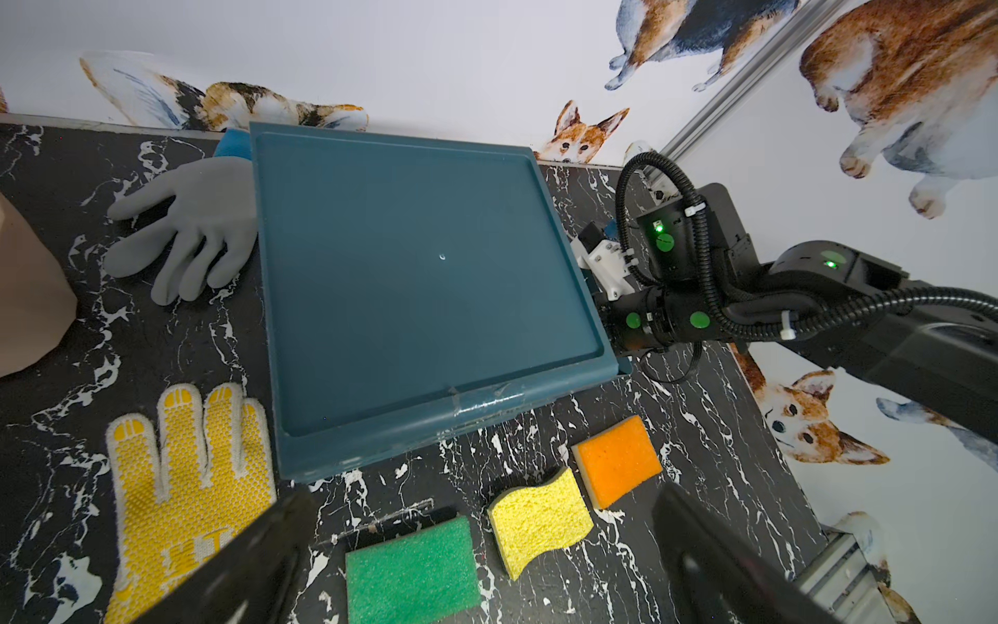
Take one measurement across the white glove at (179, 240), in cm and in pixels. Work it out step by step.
Real size ~ 13.7 cm
Edge pixels: (173, 170), (185, 300)
Apparent size = sqrt((185 - 173)**2 + (300 - 170)**2) = 131 px
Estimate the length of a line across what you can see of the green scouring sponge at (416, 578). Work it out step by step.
Real size ~ 11.4 cm
Edge pixels: (347, 601), (474, 560)
Apparent size = sqrt((474 - 347)**2 + (601 - 560)**2) = 133 px
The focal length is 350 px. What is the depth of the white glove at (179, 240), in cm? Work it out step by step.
Depth = focal length * real size / apparent size = 350 * 13.7 / 131 = 36.6 cm
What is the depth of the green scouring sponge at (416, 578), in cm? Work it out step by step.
Depth = focal length * real size / apparent size = 350 * 11.4 / 133 = 30.0 cm
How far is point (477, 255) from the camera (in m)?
0.224
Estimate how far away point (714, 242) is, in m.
0.272
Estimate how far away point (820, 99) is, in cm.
56.4
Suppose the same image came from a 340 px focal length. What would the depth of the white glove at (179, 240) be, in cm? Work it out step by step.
Depth = focal length * real size / apparent size = 340 * 13.7 / 131 = 35.6 cm
